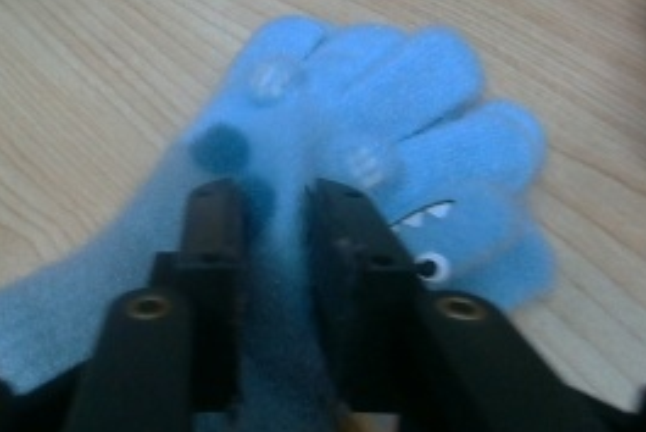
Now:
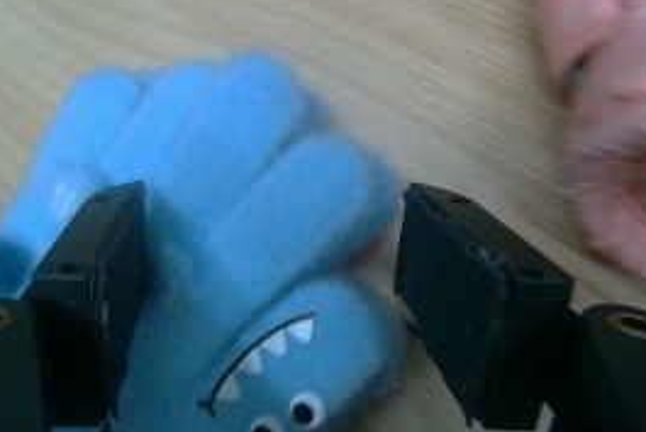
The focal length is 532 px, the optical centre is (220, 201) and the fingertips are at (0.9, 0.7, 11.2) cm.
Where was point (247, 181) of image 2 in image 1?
[435, 119]
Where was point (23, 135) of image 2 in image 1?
[186, 63]
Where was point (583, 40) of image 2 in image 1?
out of view
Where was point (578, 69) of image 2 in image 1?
out of view
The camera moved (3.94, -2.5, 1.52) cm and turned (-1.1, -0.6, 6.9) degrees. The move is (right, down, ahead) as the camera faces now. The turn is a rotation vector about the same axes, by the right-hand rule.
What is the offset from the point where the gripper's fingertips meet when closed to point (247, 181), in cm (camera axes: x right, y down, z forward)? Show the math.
Match in image 1: (435, 119)
Lens distortion: small
Corrected for the turn = (435, 119) rotated by (1.1, 0.6, -6.9) degrees = (430, 82)
Parallax in x = 430 - 247 = 183 px
Pixels from centre = 430 - 220 = 210 px
Depth = (focal length * move right - pixels from centre * move ahead) / parallax = (532 * 3.94 - 210 * 1.52) / 183 = (2096.08 - 319.2) / 183 = 1776.88 / 183 = 9.7 cm
Right of the camera = (x - centre x) * depth / focal length = (247 - 220) * 9.7 / 532 = 0.5 cm
Down from the camera = (y - centre y) * depth / focal length = (181 - 201) * 9.7 / 532 = -0.4 cm
Offset = (right, down, depth) - fingertips = (0.5, -0.4, 9.7) - (0.9, 0.7, 11.2) = (-0.4, -1.1, -1.5) cm
Would the fingertips close on that exact spot? maybe
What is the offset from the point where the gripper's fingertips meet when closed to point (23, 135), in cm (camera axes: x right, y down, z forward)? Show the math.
Match in image 1: (186, 63)
Lens distortion: small
Corrected for the turn = (186, 63) rotated by (1.1, 0.6, -6.9) degrees = (174, 57)
Parallax in x = 174 - 23 = 151 px
Pixels from centre = 174 - 220 = -46 px
Depth = (focal length * move right - pixels from centre * move ahead) / parallax = (532 * 3.94 - (-46) * 1.52) / 151 = (2096.08 - (-69.92)) / 151 = 2166 / 151 = 14.3 cm
Right of the camera = (x - centre x) * depth / focal length = (23 - 220) * 14.3 / 532 = -5.3 cm
Down from the camera = (y - centre y) * depth / focal length = (135 - 201) * 14.3 / 532 = -1.8 cm
Offset = (right, down, depth) - fingertips = (-5.3, -1.8, 14.3) - (0.9, 0.7, 11.2) = (-6.2, -2.5, 3.1) cm
Would the fingertips close on that exact spot? no
